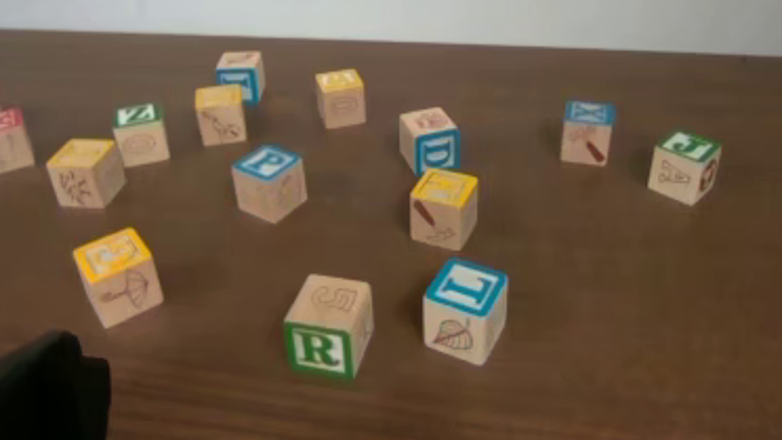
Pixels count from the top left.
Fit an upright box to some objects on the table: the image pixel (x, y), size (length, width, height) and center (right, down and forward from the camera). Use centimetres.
1. wooden alphabet block: [328, 327]; [3.3, 2.8, 3.3]; [-2.6, 4.9, 31.7] cm
2. wooden alphabet block: [465, 304]; [3.1, 2.9, 3.5]; [3.5, 4.4, 31.9] cm

